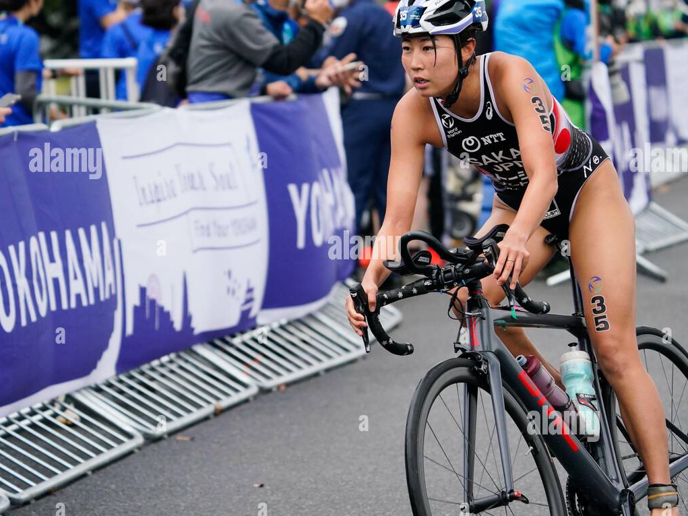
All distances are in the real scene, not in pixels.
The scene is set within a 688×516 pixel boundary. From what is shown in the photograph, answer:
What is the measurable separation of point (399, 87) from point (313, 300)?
2.37m

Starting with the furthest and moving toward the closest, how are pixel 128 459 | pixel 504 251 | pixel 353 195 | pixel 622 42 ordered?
pixel 622 42 → pixel 353 195 → pixel 128 459 → pixel 504 251

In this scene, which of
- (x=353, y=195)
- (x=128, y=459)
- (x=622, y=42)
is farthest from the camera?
(x=622, y=42)

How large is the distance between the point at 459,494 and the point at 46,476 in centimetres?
200

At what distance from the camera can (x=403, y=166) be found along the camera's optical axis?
4.47 m

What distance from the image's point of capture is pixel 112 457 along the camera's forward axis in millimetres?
6643

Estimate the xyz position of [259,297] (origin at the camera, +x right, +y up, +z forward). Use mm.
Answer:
(-518, -242, 8521)

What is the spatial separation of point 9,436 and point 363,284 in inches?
128

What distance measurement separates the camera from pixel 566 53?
425 inches

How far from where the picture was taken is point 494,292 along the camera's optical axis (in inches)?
180

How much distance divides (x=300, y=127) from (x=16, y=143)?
2855 millimetres

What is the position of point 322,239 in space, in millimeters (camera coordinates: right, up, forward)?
(-142, 122, 9163)

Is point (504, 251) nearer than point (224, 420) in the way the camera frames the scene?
Yes

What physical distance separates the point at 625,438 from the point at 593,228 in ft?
2.51

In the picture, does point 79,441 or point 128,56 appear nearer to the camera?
point 79,441

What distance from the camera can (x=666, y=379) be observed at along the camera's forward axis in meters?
5.05

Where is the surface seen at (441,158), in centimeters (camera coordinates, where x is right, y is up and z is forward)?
(84, 86, 1201)

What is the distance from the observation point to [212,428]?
285 inches

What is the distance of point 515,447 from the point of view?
4362 millimetres

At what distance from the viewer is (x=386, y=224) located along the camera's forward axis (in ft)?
14.5

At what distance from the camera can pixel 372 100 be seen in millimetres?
10753

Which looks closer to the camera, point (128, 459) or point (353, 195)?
point (128, 459)

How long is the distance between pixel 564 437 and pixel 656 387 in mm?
591
